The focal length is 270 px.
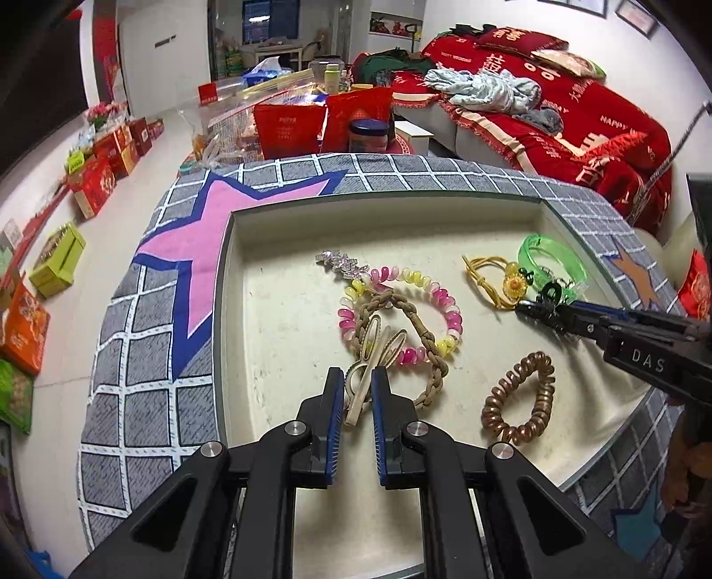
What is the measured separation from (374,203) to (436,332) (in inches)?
3.94

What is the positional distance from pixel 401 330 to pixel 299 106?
0.545 m

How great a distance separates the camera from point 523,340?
0.159 m

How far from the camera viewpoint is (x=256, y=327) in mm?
154

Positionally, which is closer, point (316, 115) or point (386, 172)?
point (386, 172)

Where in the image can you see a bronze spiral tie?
(521,401)

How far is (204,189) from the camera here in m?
0.241

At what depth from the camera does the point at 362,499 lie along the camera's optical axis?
10.4cm

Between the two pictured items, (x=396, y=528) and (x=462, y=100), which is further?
(x=462, y=100)

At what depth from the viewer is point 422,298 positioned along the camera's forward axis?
0.172 metres

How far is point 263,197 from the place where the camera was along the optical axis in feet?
0.795

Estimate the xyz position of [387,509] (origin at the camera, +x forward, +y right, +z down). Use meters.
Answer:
(0.101, 0.013, 0.095)

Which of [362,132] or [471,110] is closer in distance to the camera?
[362,132]

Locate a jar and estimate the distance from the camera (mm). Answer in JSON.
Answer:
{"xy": [370, 133], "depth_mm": 524}

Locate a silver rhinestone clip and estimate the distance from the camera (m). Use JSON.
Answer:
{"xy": [343, 265], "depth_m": 0.180}

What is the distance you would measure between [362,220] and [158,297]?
16.1 cm

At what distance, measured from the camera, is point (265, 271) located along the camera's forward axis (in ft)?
0.586

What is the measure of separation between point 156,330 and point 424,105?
181.5 cm

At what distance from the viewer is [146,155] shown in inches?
64.20

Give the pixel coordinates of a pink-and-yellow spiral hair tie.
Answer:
[449, 311]

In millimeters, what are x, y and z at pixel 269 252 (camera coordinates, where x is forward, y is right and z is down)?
(185, -64, -37)

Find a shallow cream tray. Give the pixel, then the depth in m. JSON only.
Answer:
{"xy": [276, 311], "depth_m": 0.161}

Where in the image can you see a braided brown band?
(429, 345)
